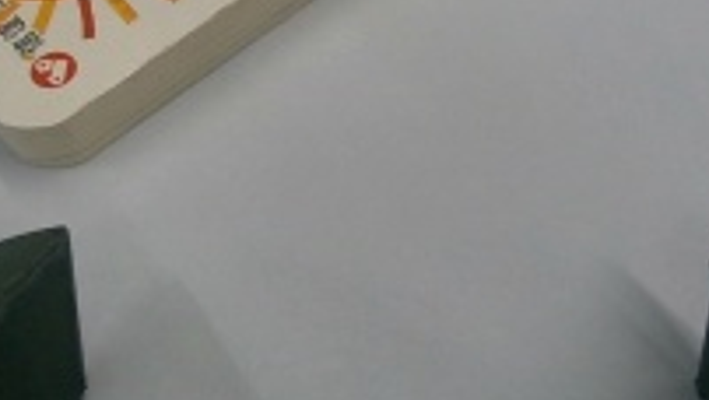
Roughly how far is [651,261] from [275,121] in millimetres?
60

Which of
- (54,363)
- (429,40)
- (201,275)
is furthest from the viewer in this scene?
(429,40)

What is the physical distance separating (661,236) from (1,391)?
0.297 ft

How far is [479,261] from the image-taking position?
11.0 cm

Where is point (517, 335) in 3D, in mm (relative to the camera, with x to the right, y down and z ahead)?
(22, 19, 105)

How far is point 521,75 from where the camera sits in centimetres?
12.8

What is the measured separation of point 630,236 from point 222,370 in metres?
0.06

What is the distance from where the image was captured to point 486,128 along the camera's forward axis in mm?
122

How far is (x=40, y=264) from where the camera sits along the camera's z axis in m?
0.08

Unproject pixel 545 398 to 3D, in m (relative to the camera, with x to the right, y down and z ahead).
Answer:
(0.025, 0.026, 0.101)

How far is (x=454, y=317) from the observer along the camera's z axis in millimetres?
106

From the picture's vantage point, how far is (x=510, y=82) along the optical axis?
0.418ft

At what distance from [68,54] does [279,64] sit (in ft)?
0.11

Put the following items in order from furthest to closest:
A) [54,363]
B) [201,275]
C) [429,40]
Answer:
1. [429,40]
2. [201,275]
3. [54,363]

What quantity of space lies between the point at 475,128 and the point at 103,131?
5.8 cm

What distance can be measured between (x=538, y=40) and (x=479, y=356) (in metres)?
0.06

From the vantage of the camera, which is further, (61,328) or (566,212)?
(566,212)

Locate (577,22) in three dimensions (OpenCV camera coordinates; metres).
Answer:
(0.039, -0.031, 0.135)

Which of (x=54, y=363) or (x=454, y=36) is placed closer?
(x=54, y=363)

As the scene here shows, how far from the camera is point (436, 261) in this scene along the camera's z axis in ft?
0.36

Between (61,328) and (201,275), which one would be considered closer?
(61,328)

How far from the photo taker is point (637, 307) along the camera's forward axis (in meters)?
0.11

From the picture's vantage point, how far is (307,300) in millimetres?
106
